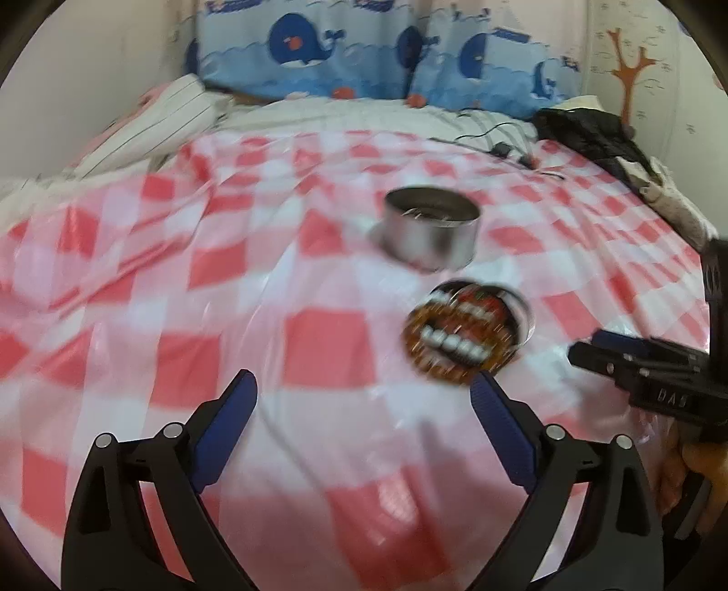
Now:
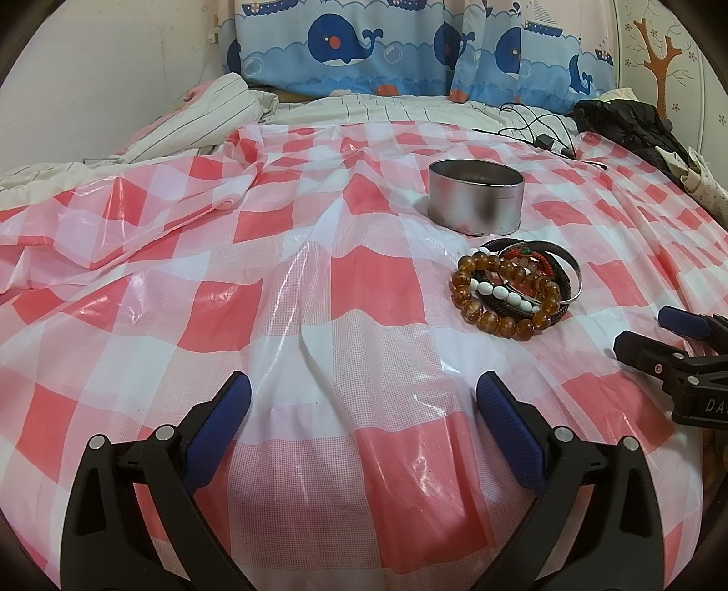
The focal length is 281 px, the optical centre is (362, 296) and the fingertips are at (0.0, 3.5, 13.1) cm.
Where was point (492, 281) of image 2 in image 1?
[443, 331]
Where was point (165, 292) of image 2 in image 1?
[129, 346]
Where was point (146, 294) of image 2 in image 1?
[111, 349]
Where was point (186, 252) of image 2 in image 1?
[143, 296]
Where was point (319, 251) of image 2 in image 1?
[273, 310]
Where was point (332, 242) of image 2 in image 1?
[285, 298]
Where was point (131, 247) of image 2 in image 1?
[88, 287]
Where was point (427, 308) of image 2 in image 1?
[379, 365]
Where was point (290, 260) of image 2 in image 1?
[247, 317]
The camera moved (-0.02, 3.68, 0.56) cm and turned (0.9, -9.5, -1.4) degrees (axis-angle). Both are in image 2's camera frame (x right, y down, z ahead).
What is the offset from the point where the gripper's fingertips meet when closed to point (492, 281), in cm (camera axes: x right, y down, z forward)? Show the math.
Match in image 1: (443, 331)
Lens distortion: small
With the camera's turn undone = (443, 331) rotated by (-0.9, 9.5, 1.4) degrees = (496, 341)
Disparity in y = 341 - 281 = 60 px
Pixels from centre = 341 - 296 = 45 px
Depth = (focal length * move down - pixels from centre * move ahead) / disparity = (281 * 3.68 - 45 * 0.56) / 60 = (1034.08 - 25.2) / 60 = 1008.88 / 60 = 16.8 cm
Right of the camera ≈ 8.5 cm
Down from the camera ≈ -0.9 cm
Offset = (right, down, depth) - fingertips = (8.5, -0.9, 16.8) - (0.0, 3.5, 13.1) = (8.5, -4.4, 3.7) cm
Would closing now pinch that exact spot? no
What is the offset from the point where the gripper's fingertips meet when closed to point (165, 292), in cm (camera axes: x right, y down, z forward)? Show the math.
Match in image 1: (129, 346)
Lens distortion: too large to triangulate
Depth ≈ 16.1 cm
Right of the camera ≈ -13.6 cm
Down from the camera ≈ -0.2 cm
Offset = (right, down, depth) - fingertips = (-13.6, -0.2, 16.1) - (0.0, 3.5, 13.1) = (-13.6, -3.7, 3.0) cm
Would closing now pinch that exact spot? no
